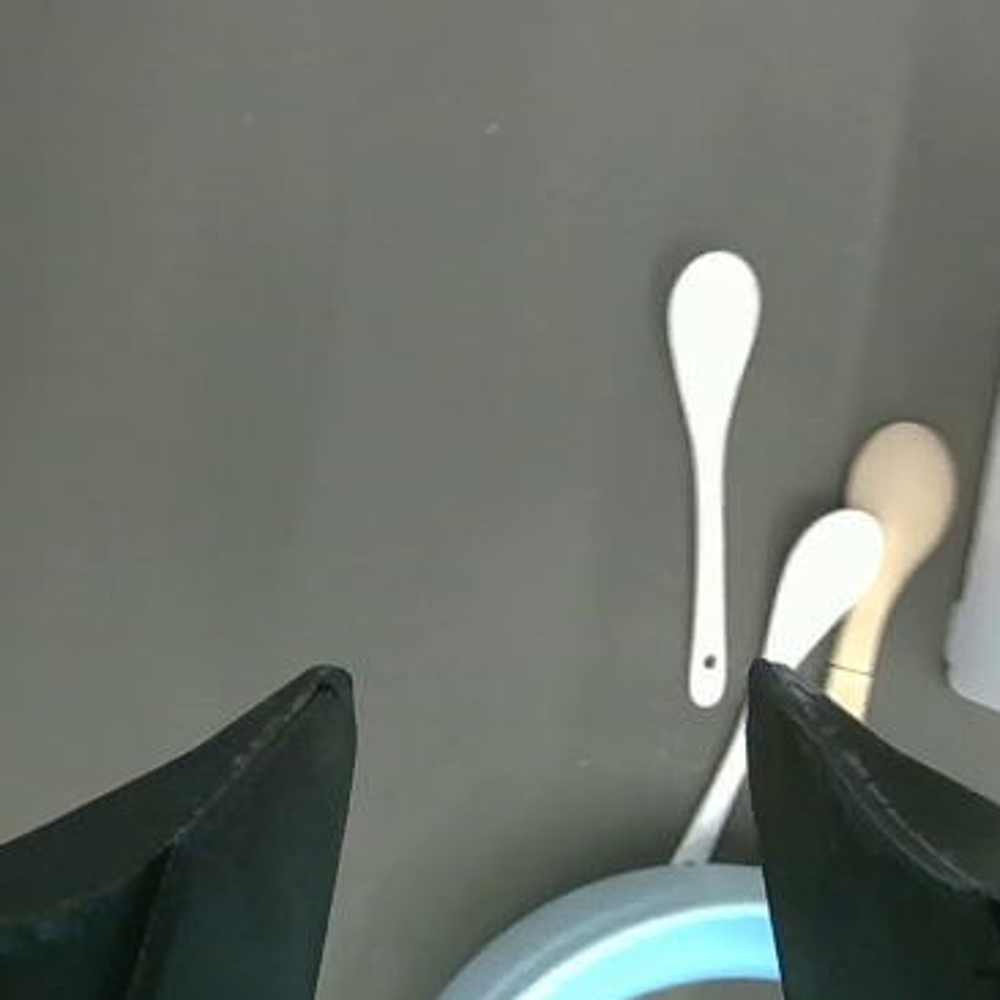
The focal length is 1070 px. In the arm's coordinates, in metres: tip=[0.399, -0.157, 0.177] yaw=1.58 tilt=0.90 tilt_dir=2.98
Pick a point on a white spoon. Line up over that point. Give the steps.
White spoon: pixel (717, 296)
Where the gripper would land: (436, 624)
Offset right in the picture ≈ 0.078 m
Offset up in the picture ≈ 0.091 m
Picture right, in the arm's axes = (cos(yaw), sin(yaw)) = (cos(1.58), sin(1.58)) = (-0.009, 1.000)
Picture up, in the arm's axes = (-sin(yaw), cos(yaw)) = (-1.000, -0.009)
Move = offset right × picture right + offset up × picture up = 0.078 × (-0.009, 1.000) + 0.091 × (-1.000, -0.009) = (-0.092, 0.077) m
Target = tip + move = (0.399, -0.157) + (-0.092, 0.077) = (0.307, -0.080) m
Length of the move = √((-0.092)² + 0.077²) = 0.120 m
Lined up already (within 0.02 m)? 0.120 ≥ 0.02, so no
